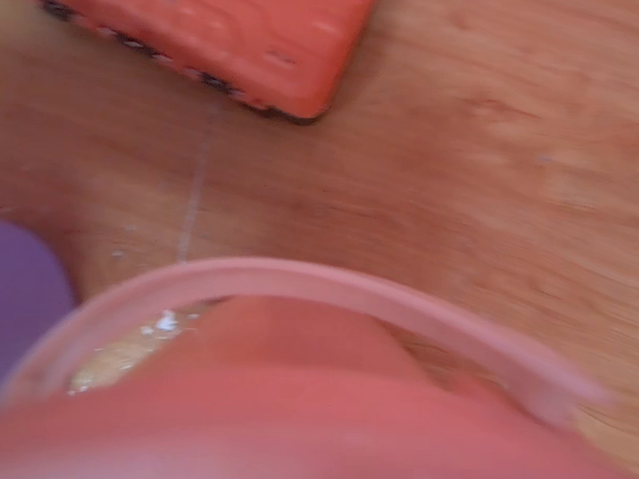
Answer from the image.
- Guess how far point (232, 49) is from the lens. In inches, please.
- 8.3 inches
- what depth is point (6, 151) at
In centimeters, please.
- 26.8 centimeters
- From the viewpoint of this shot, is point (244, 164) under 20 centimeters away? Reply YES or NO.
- NO
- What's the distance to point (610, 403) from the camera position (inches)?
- 9.4 inches
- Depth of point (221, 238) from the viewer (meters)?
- 0.256 meters
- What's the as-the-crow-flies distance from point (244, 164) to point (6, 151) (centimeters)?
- 17.7 centimeters
